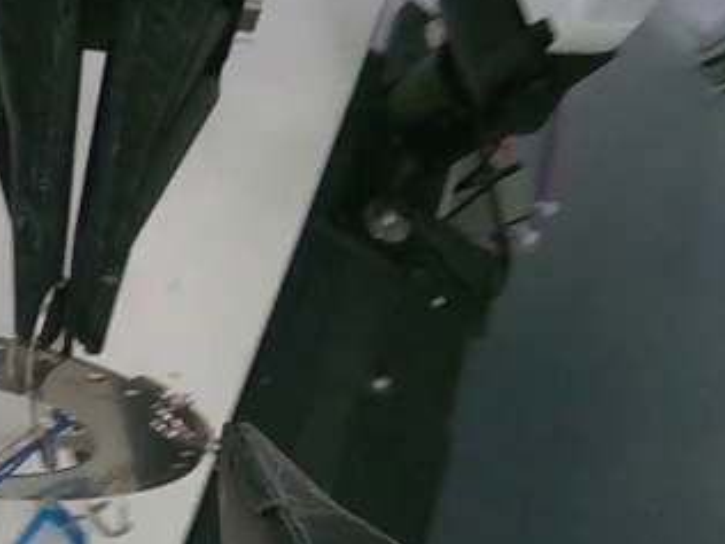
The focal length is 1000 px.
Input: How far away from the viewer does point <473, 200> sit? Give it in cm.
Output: Roughly 68.6cm.
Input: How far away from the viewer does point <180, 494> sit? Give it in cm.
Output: Roughly 49.1cm.
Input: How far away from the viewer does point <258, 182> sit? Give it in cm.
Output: Roughly 59.3cm.
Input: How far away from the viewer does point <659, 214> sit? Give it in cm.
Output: Roughly 80.9cm.
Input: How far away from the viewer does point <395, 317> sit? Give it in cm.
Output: Roughly 61.6cm.
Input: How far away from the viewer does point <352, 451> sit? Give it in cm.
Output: Roughly 56.1cm.
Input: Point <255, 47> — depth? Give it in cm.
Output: Roughly 63.0cm.
